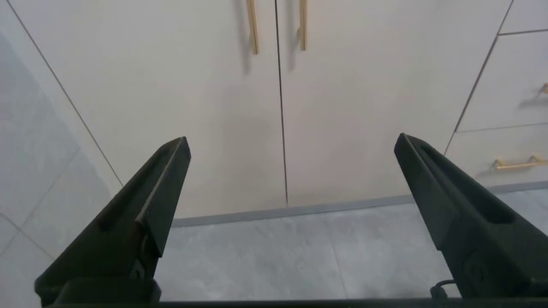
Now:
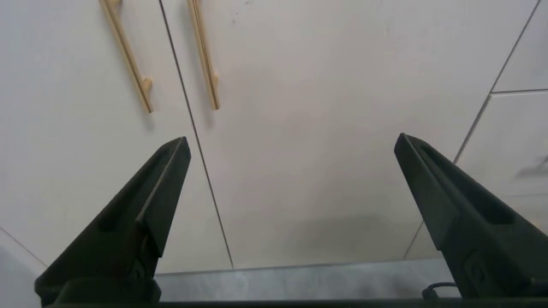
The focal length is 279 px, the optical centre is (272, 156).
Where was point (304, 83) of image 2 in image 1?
[366, 29]
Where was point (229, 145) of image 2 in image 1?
[306, 82]
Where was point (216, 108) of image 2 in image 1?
[303, 49]
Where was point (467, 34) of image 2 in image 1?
out of view
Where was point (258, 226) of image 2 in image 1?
[314, 159]
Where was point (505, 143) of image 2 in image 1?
[507, 76]
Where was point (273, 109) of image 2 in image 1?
[342, 50]
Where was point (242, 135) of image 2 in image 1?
[317, 73]
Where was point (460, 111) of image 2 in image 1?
[473, 49]
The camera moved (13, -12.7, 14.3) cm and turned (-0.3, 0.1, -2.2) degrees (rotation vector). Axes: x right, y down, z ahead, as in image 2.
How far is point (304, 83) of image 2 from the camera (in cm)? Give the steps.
Match in image 1: (366, 29)
Lens distortion: small
Without the rotation = (366, 29) rotated by (0.3, -0.1, 2.2) degrees = (371, 31)
Disparity in x = 371 - 304 = 67 px
Pixels from centre = 371 - 272 = 99 px
Depth = (focal length * move right - pixels from centre * move ahead) / disparity = (279 * 13 - 99 * 14.3) / 67 = (3627 - 1415.7) / 67 = 2211.3 / 67 = 33.0 cm
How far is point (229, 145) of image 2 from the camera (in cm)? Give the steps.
Match in image 1: (306, 82)
Lens distortion: small
Without the rotation = (306, 82) rotated by (0.3, -0.1, 2.2) degrees = (308, 82)
Disparity in x = 308 - 229 = 79 px
Pixels from centre = 308 - 272 = 36 px
Depth = (focal length * move right - pixels from centre * move ahead) / disparity = (279 * 13 - 36 * 14.3) / 79 = (3627 - 514.8) / 79 = 3112.2 / 79 = 39.4 cm
